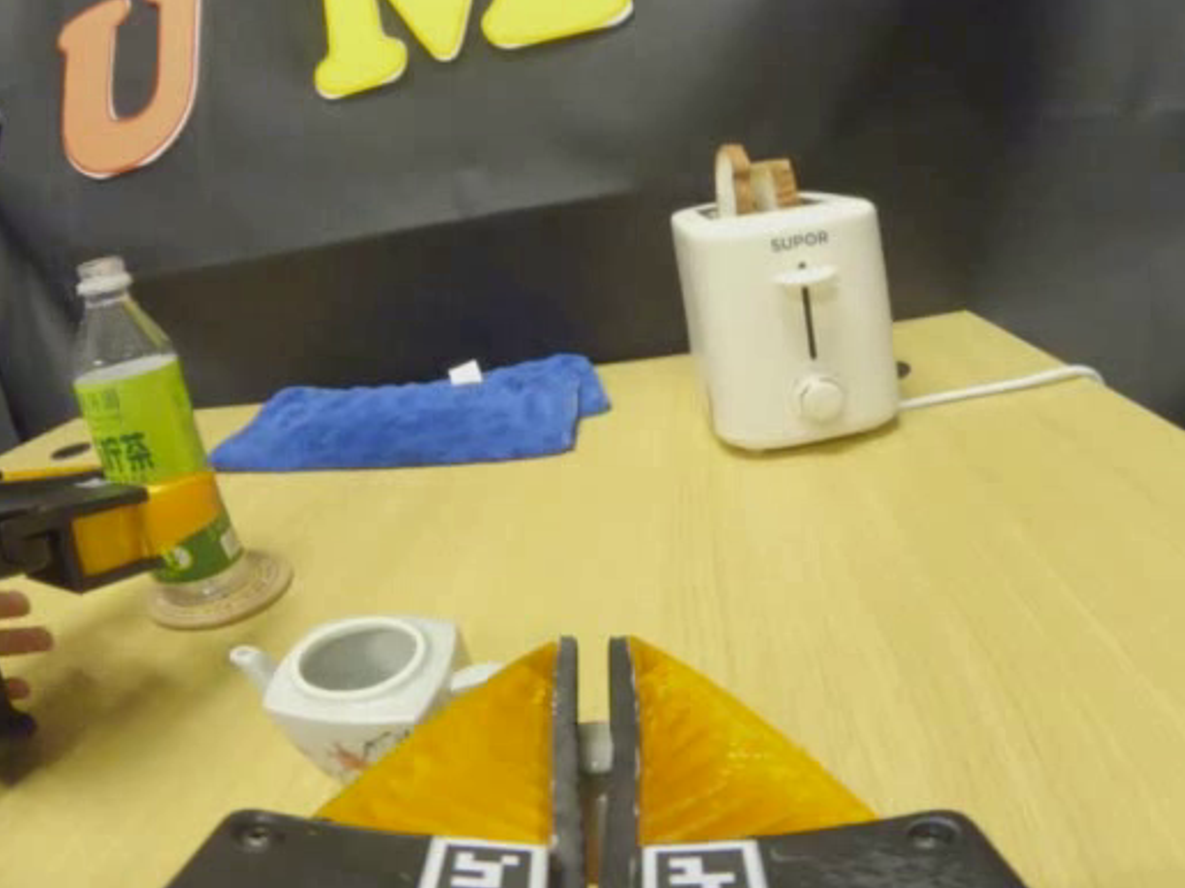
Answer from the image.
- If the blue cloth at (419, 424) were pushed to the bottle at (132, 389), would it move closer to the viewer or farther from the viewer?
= closer
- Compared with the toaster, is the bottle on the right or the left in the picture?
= left
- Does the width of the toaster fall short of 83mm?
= no
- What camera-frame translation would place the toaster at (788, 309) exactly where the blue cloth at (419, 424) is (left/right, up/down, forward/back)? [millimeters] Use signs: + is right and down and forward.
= [-264, 93, 180]
